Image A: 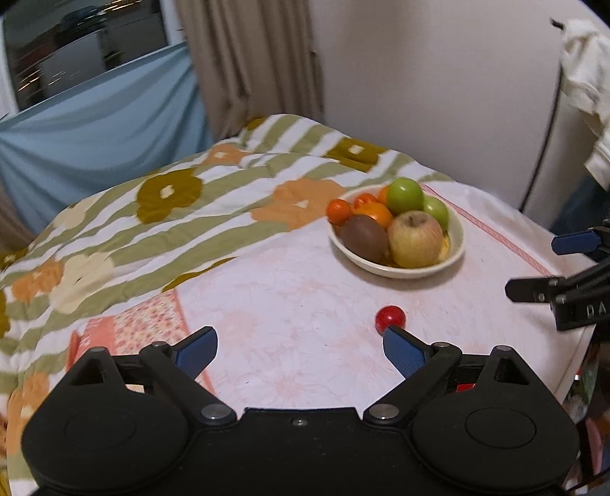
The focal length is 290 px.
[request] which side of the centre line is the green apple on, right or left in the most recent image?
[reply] Right.
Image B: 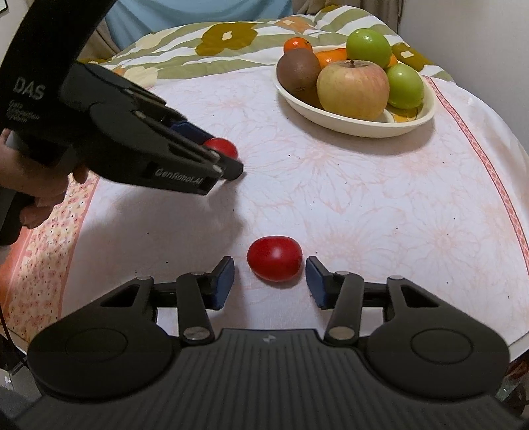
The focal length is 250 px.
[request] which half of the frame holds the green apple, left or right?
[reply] Right.
